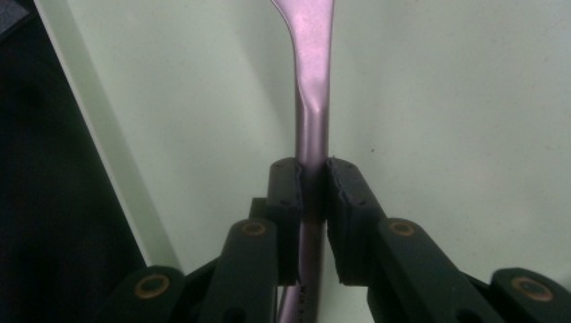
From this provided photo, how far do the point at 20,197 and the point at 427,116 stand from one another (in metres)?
0.219

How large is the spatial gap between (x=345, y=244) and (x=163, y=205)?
0.110m

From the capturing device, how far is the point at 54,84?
160 millimetres

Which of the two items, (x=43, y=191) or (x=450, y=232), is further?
(x=43, y=191)

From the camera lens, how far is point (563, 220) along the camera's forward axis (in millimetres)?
125

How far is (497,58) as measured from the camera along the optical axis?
0.131m

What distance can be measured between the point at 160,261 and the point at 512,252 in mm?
163

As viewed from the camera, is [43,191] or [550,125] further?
[43,191]

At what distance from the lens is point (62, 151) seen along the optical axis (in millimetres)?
159

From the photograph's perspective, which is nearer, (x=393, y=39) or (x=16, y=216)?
(x=393, y=39)

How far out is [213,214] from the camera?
0.147 meters

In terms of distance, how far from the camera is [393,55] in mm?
136

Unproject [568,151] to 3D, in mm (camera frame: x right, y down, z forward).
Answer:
(124, -4, 127)

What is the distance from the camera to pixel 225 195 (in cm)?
14.6

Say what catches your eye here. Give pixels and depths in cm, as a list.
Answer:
- knife [311,81]: 8.2 cm
- tray [438,100]: 13.4 cm

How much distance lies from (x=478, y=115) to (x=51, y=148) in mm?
219

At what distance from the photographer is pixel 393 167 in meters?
0.136

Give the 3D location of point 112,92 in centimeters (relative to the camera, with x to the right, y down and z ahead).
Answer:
(-9.1, -3.6, 15.3)
